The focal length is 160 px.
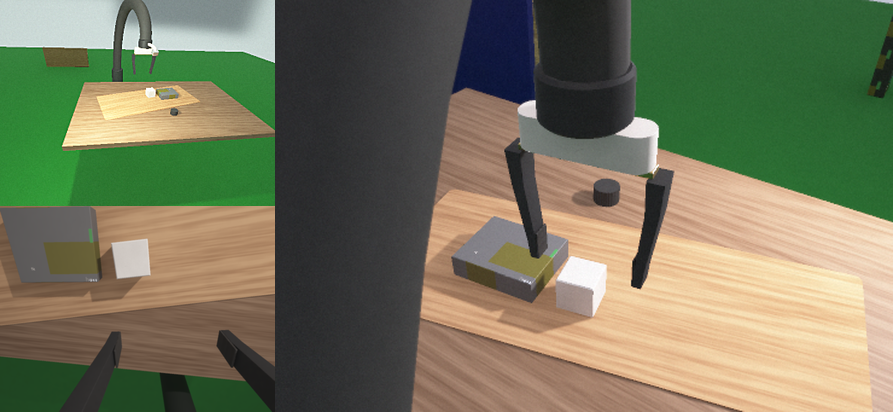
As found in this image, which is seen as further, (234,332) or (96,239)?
(234,332)

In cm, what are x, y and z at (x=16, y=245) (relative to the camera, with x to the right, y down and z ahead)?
(-15.5, -8.1, 21.0)

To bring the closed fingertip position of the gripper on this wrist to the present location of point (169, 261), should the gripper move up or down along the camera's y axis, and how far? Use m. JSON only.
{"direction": "up", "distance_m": 0.099}

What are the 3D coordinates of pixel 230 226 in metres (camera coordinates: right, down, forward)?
(0.128, -0.113, 0.224)

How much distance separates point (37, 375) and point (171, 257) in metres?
1.51

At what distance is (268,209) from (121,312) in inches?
9.92

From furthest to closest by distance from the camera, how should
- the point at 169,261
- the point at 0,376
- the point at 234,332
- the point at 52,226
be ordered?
1. the point at 0,376
2. the point at 234,332
3. the point at 169,261
4. the point at 52,226

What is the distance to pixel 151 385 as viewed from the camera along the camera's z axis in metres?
1.35

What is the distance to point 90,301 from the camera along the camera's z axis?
0.886ft

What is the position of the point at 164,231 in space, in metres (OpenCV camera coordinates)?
(0.038, -0.108, 0.228)

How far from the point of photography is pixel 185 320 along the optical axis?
28.4 centimetres

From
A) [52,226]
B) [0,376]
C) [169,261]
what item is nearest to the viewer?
[52,226]

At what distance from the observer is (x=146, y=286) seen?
10.20 inches

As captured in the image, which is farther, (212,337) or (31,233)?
(212,337)

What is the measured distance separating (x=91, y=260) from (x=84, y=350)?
177mm

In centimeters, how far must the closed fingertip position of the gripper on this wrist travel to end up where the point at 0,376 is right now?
171.6

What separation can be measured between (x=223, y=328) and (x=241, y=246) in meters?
0.14

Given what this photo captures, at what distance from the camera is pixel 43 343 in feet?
1.01

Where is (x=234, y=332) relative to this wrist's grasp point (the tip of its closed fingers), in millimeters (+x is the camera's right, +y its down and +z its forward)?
(143, 12, 135)

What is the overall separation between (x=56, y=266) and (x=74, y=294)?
57 mm

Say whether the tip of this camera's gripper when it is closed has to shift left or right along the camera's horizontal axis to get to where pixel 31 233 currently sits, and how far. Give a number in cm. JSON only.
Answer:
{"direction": "left", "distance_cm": 16.2}

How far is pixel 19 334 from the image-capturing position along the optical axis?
11.82 inches

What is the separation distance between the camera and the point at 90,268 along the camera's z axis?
0.22 meters

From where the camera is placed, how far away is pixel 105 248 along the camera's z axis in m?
0.24

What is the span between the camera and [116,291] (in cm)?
26.3

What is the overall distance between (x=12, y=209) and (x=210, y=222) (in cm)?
24.9
